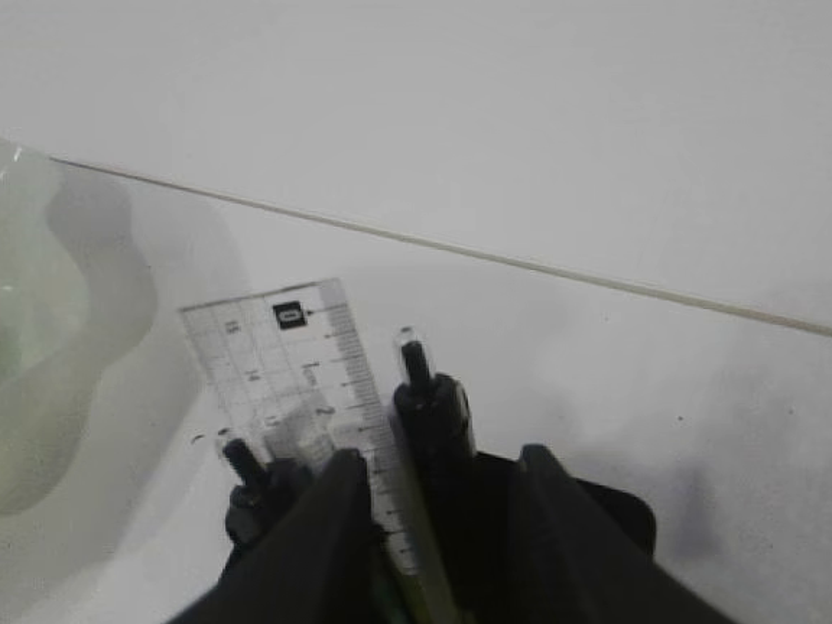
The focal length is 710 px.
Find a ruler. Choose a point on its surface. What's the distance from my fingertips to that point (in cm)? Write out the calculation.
Where the fingertips would meet: pixel (434, 468), depth ≈ 12.1 cm
Ruler: pixel (282, 357), depth ≈ 12.2 cm
Forward = object depth - fingertip depth = 12.2 - 12.1 = 0.1 cm
Right of the fingertips ≈ -2.6 cm
Down from the fingertips ≈ -1.9 cm
Distance = sqrt(forward^2 + right^2 + down^2) = sqrt(0.1^2 + (-2.6)^2 + (-1.9)^2) = 3.2 cm
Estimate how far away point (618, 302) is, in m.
0.270
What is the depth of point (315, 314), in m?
0.119
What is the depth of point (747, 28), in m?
0.343
